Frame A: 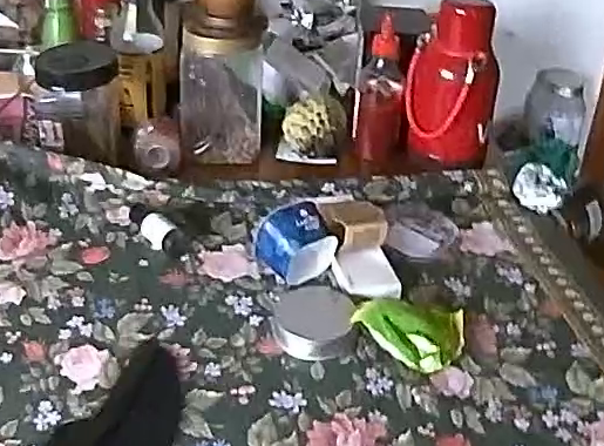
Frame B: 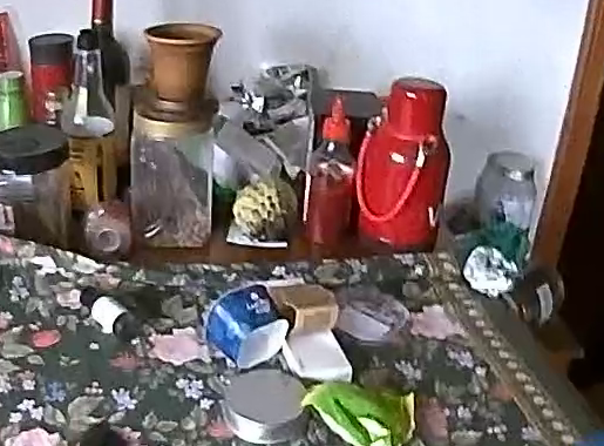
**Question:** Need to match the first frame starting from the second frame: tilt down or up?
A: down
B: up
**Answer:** A: down

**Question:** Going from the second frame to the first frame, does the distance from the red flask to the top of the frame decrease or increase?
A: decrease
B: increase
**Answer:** A: decrease

